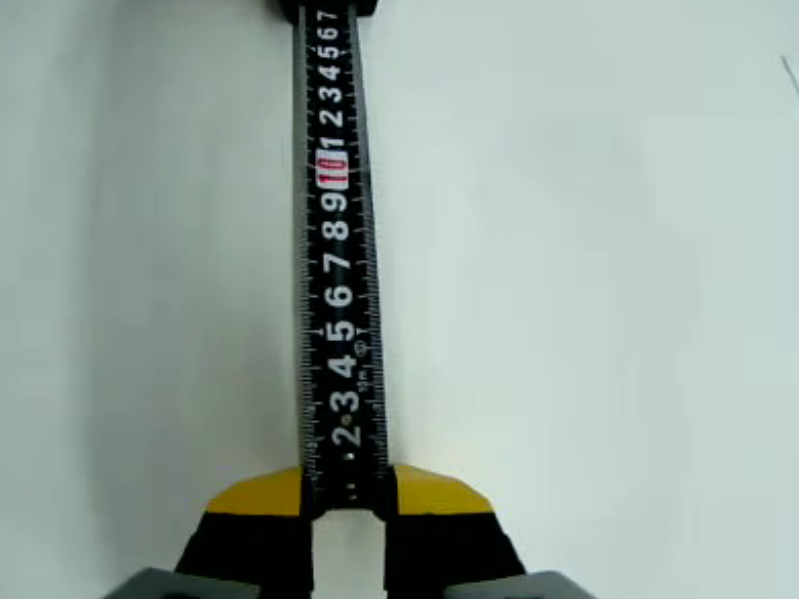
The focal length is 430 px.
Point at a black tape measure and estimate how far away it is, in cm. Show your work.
Pixel: (341, 349)
Edges: (298, 262), (376, 258)
Apparent span = √((376 − 298)² + (262 − 258)²) = 78 px
Actual span ≈ 2.3 cm
Depth = focal length × actual span ÷ apparent span = 430 × 2.3 ÷ 78 = 12.7 cm
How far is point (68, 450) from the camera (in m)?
0.12
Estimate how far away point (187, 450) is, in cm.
12.5
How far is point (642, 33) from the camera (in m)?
0.16
